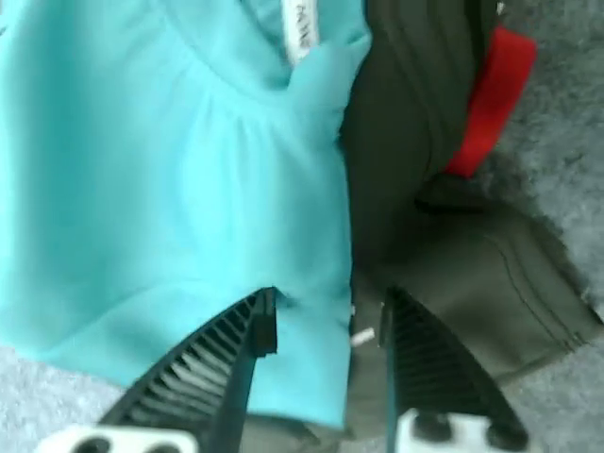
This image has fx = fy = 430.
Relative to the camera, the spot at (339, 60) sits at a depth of 4.5 in.
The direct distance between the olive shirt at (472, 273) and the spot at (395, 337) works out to 2.6 in.
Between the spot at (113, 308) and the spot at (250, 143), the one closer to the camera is the spot at (250, 143).
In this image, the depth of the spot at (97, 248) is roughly 5.7 in.
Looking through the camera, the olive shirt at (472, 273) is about 6.1 in away.
